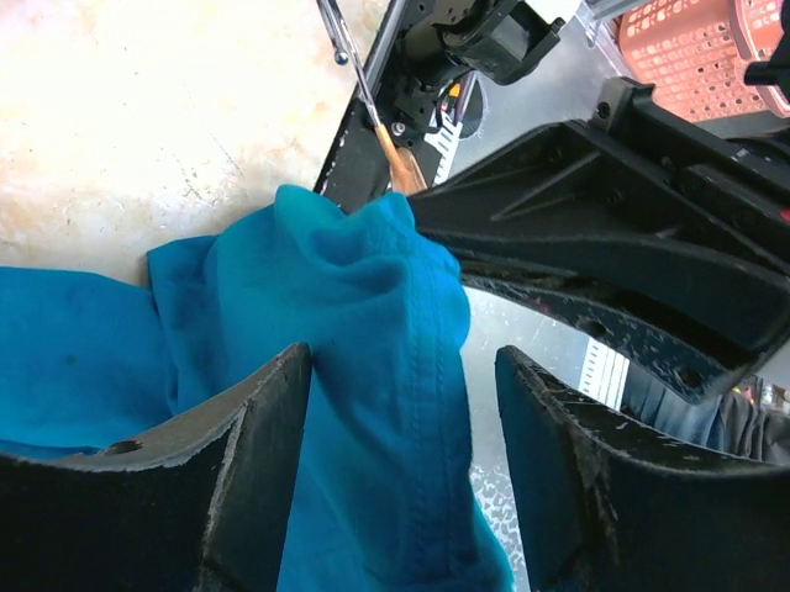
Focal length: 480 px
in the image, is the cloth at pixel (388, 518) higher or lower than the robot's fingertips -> lower
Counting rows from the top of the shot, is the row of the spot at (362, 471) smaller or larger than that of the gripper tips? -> larger
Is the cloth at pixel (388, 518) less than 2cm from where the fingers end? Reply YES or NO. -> NO
